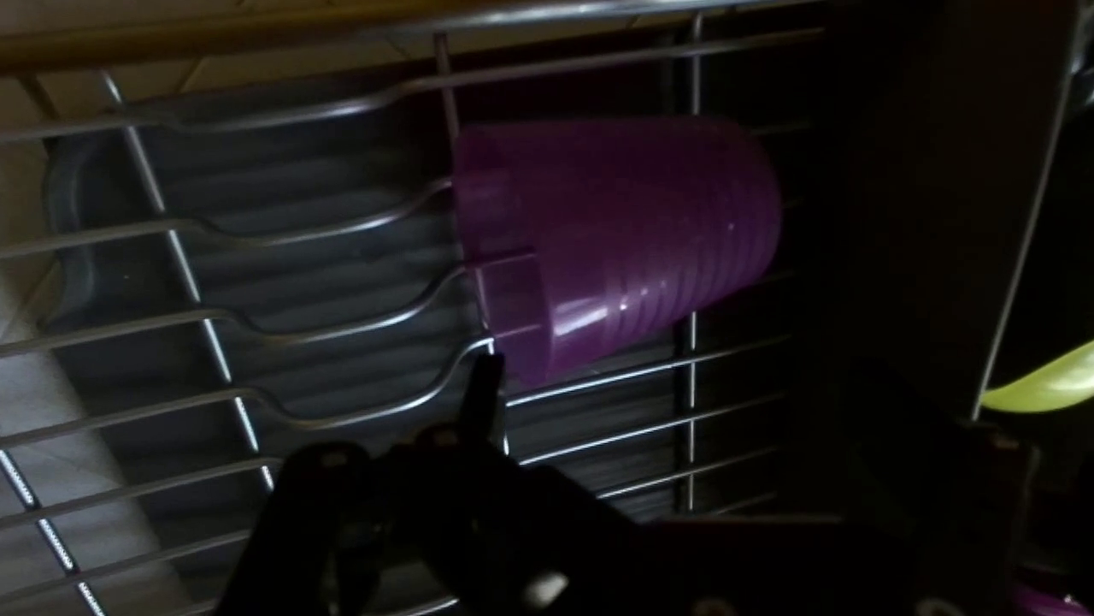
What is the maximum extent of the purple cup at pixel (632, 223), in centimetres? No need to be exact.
Around 10 cm
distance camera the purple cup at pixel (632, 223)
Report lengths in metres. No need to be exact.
Around 0.16 m
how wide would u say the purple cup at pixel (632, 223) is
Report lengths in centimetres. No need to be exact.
Around 6 cm
